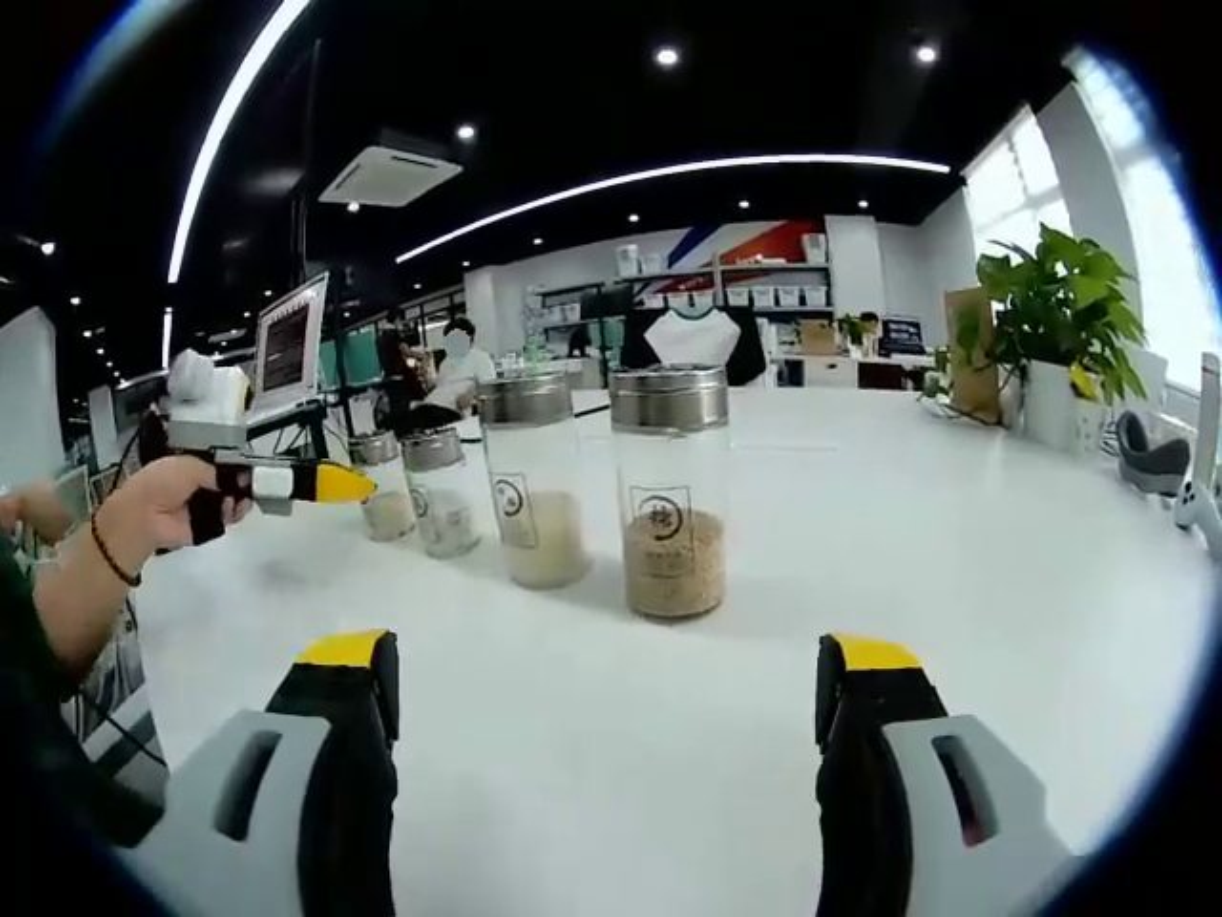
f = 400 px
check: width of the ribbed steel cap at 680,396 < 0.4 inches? Nope.
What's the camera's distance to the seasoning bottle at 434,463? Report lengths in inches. Roughly 9.9 inches.
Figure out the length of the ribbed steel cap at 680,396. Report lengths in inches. Estimated 1.9 inches.
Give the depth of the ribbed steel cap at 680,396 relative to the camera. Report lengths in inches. 6.2 inches or so.
